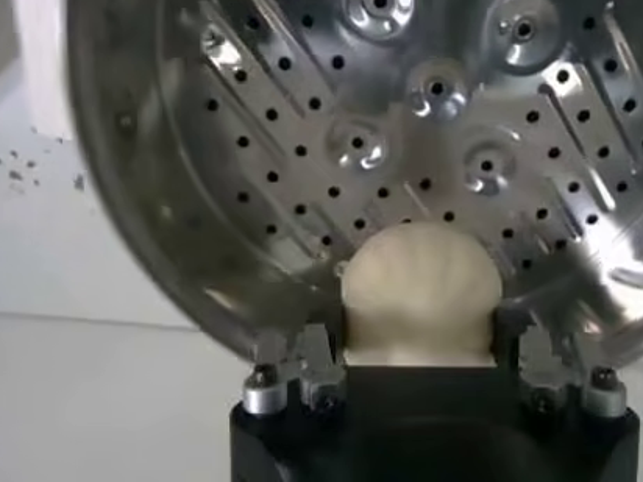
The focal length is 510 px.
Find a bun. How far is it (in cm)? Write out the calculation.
Pixel: (419, 294)
Edges: (341, 294), (501, 294)
Apparent size = 501 − 341 = 160 px
True size ≈ 7.3 cm
Distance from the camera = focal length × true size / apparent size = 510 × 7.3 / 160 = 23.3 cm
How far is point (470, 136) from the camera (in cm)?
27.7
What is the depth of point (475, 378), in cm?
16.1
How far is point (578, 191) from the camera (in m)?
0.290
